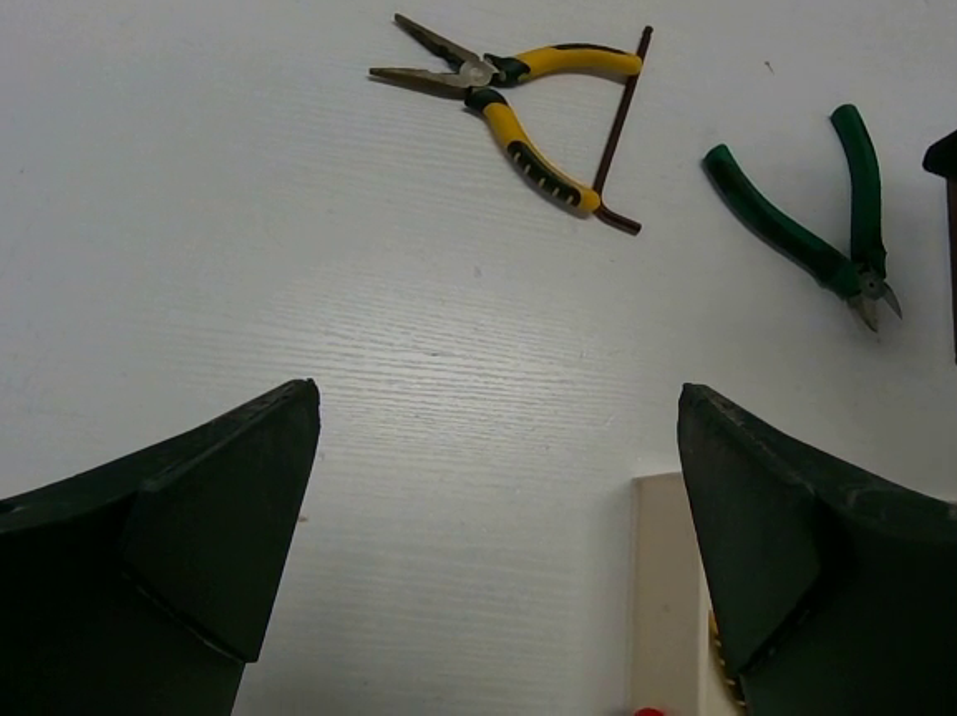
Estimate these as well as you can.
<question>Suppose the yellow pliers at [476, 73] and the green pliers at [856, 277] swapped positions. From the camera's view, which side of the yellow pliers at [476, 73] would the green pliers at [856, 277] sit on, right or left?</question>
<answer>left</answer>
<question>If the arm must grab whichever item is horizontally nearer the right edge of the image, which does it take, the green pliers at [856, 277] or the yellow pliers at [476, 73]?</question>
<answer>the green pliers</answer>
